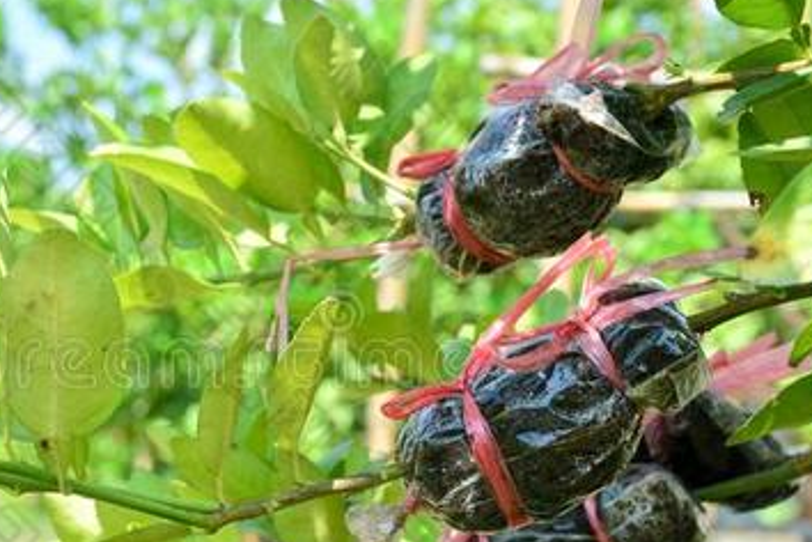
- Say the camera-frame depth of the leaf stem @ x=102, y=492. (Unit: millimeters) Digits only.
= 695
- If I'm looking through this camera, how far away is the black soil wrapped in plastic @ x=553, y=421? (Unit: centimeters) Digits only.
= 69.3
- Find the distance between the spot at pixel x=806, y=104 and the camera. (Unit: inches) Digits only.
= 27.4
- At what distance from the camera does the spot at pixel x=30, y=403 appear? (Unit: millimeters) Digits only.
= 672
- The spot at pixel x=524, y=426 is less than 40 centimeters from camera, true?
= nope
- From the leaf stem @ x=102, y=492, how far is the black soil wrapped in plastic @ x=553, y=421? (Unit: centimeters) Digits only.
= 13.7
